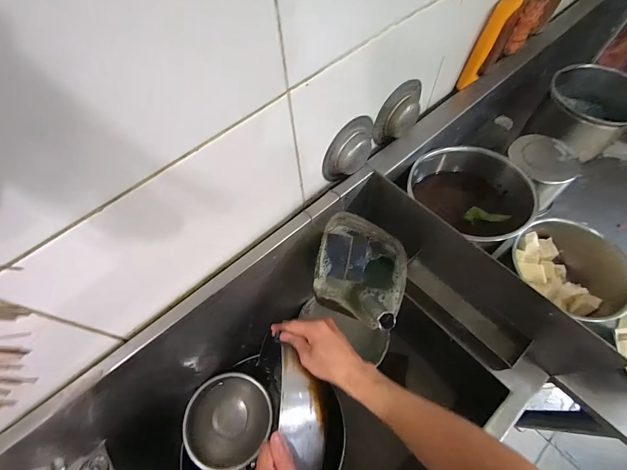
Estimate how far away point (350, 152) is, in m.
0.435
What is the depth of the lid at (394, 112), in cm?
48.2
